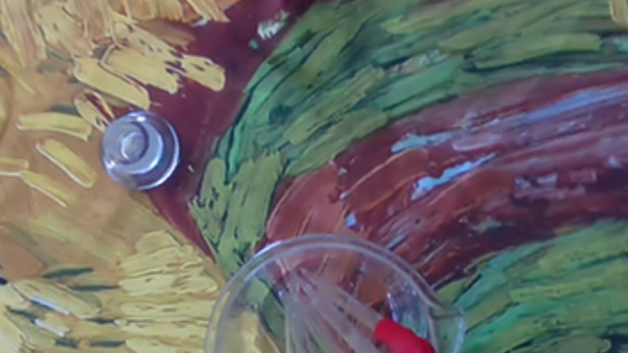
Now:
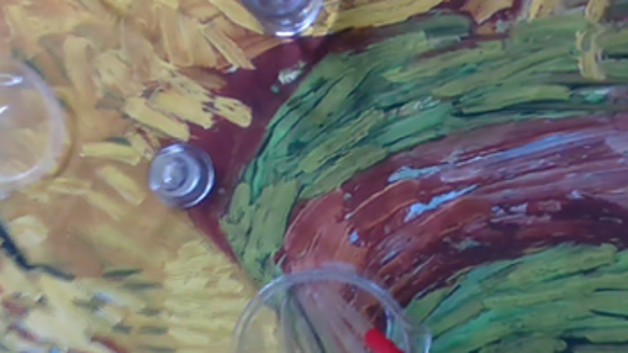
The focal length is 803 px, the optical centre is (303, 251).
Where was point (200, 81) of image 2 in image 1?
[164, 36]
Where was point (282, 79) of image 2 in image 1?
[262, 33]
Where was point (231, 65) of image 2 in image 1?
[200, 16]
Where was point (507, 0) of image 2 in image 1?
out of view
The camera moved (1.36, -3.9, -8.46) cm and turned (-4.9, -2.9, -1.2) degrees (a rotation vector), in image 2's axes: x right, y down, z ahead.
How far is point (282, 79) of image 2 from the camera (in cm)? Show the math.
In image 1: (262, 33)
Lens distortion: small
Without the rotation = (262, 33) rotated by (4.9, 2.9, 1.2) degrees = (308, -43)
Disparity in y = -43 - 79 = -122 px
Pixels from centre = -43 - 251 = -294 px
Depth = (focal length × move down - pixels from centre × move ahead) / disparity = (803 × (-3.9) - (-294) × (-8.46)) / (-122) = (-3131.7 - 2487.24) / (-122) = -5618.94 / (-122) = 46.1 cm
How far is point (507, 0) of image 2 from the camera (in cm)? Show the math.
In image 1: out of view, so can't triangulate
Estimated depth ≈ 45.4 cm
